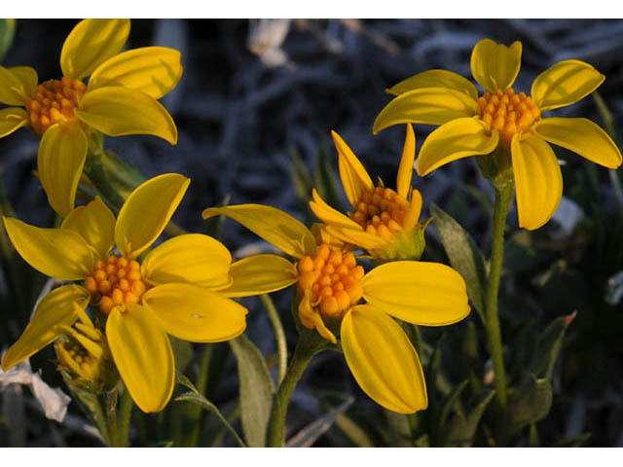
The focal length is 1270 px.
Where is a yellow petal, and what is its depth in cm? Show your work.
Pixel: (418, 292)
Edges: (361, 281), (466, 302)
Size in the image = √((466 - 361)² + (302 - 281)²) = 107 px
True size ≈ 1.5 cm
Distance from the camera = focal length × true size / size in the image = 1270 × 1.5 / 107 = 17.8 cm
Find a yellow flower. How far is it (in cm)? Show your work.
Pixel: (344, 296)
Edges: (209, 208), (423, 377)
Size in the image = √((423 - 209)² + (377 - 208)²) = 273 px
True size ≈ 3.7 cm
Distance from the camera = focal length × true size / size in the image = 1270 × 3.7 / 273 = 17.2 cm
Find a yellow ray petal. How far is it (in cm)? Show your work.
Pixel: (271, 227)
Edges: (209, 207), (314, 245)
Size in the image = √((314 - 209)² + (245 - 207)²) = 112 px
True size ≈ 1.6 cm
Distance from the camera = focal length × true size / size in the image = 1270 × 1.6 / 112 = 18.1 cm
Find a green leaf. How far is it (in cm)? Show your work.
Pixel: (462, 256)
Edges: (434, 203), (484, 321)
Size in the image = √((484 - 434)² + (321 - 203)²) = 128 px
True size ≈ 2.0 cm
Distance from the camera = focal length × true size / size in the image = 1270 × 2.0 / 128 = 19.8 cm
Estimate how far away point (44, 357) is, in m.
0.216
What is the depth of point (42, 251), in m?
0.178
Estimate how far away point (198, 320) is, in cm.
16.8
